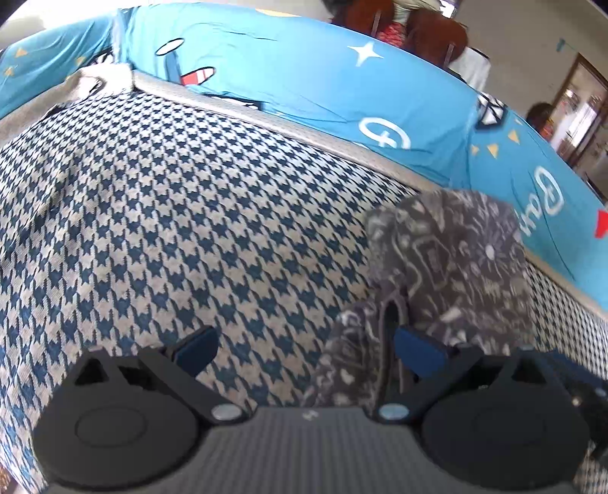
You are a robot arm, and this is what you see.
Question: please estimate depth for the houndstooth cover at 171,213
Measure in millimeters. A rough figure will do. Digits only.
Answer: 246

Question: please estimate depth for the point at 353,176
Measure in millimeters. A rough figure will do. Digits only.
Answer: 354

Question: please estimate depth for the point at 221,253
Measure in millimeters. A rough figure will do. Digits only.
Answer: 238

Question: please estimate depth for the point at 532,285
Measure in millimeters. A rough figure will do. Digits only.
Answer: 331

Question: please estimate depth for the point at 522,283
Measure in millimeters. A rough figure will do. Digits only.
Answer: 252

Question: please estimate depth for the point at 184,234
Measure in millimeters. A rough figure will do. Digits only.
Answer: 237

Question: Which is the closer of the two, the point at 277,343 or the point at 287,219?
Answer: point at 277,343

